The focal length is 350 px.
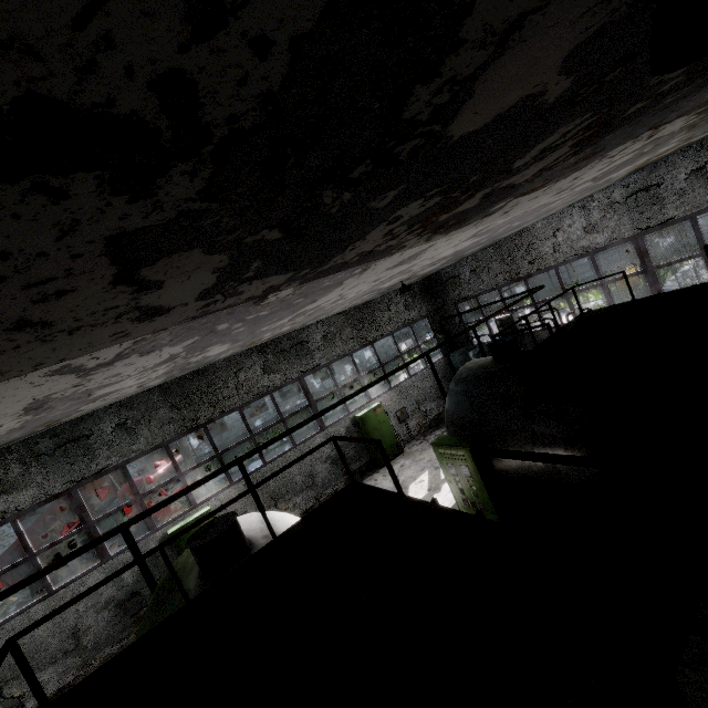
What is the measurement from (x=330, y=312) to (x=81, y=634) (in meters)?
12.2

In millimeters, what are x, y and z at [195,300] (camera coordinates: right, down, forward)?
(-1564, -529, 3488)

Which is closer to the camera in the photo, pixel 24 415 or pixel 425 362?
pixel 24 415

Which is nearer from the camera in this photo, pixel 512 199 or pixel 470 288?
pixel 512 199

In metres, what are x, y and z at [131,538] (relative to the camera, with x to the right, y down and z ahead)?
(-3.81, 3.15, 6.05)

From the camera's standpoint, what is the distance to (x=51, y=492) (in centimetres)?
1014

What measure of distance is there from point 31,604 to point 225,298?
11.9 m

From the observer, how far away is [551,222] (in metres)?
13.4

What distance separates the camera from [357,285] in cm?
858

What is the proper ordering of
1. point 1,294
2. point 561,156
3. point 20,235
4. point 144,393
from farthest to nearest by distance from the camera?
point 144,393
point 561,156
point 1,294
point 20,235

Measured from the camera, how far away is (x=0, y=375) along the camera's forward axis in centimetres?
314

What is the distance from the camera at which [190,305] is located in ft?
11.9

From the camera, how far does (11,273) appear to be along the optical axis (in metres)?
1.65

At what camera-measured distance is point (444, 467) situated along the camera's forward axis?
9156mm

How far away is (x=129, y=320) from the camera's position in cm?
320

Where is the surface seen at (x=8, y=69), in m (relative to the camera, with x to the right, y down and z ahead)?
(-0.80, -0.66, 0.82)

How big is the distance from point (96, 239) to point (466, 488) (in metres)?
9.03

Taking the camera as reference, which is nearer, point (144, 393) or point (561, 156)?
point (561, 156)

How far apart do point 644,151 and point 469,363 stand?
5.87m

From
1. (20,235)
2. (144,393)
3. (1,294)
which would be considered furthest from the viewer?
(144,393)

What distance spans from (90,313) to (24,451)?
10.9 meters

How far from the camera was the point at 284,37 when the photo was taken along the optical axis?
3.45 feet

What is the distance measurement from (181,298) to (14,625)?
12.3m
